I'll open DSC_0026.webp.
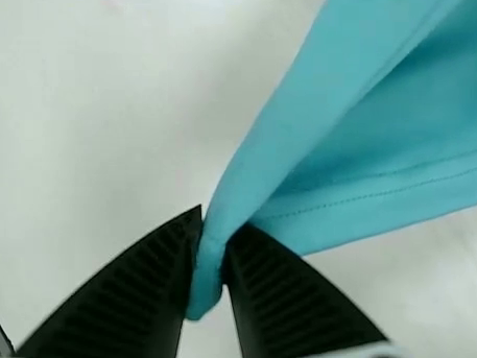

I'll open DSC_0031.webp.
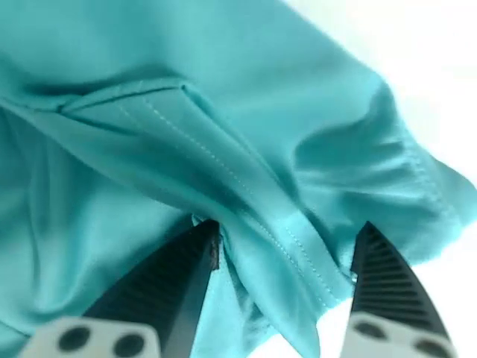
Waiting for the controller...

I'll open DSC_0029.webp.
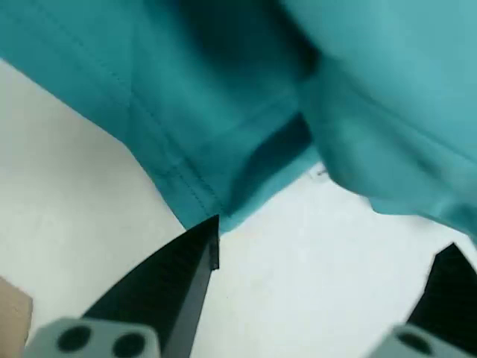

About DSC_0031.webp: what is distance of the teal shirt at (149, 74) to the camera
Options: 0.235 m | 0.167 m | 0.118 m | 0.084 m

0.118 m

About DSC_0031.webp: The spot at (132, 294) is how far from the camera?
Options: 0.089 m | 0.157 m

0.089 m

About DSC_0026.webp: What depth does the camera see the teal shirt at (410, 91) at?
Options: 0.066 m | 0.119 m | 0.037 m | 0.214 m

0.214 m

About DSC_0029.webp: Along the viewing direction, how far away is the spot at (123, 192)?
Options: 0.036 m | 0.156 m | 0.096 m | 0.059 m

0.156 m

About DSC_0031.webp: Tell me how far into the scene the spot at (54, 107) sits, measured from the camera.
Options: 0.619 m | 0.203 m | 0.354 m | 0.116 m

0.116 m

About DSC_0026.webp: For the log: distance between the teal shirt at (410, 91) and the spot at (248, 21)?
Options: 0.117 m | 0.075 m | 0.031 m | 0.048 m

0.117 m

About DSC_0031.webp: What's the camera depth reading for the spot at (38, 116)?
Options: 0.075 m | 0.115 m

0.115 m

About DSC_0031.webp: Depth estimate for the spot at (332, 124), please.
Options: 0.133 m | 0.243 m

0.133 m

